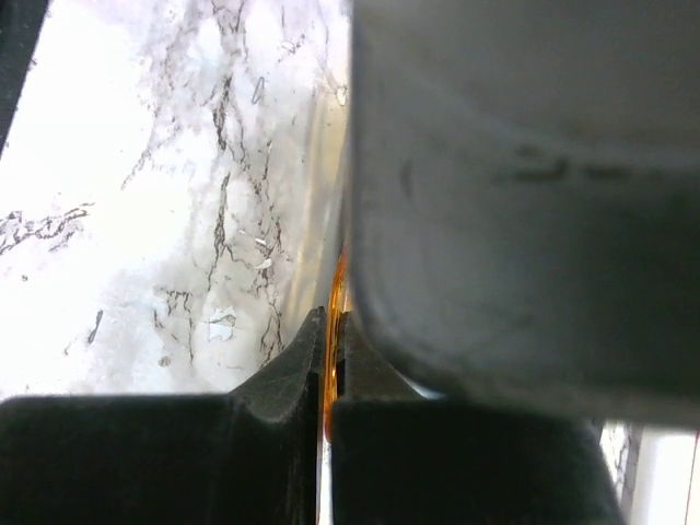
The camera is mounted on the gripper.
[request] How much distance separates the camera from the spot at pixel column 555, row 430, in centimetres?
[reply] Roughly 3.1 cm.
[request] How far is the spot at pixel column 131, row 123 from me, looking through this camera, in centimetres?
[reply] Roughly 16.3 cm.
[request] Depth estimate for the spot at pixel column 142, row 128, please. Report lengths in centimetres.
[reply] Roughly 16.5 cm.
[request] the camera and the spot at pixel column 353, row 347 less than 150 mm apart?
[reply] Yep.
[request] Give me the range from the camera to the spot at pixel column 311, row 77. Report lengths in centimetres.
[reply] Roughly 18.8 cm.
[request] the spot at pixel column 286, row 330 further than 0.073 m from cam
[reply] Yep.
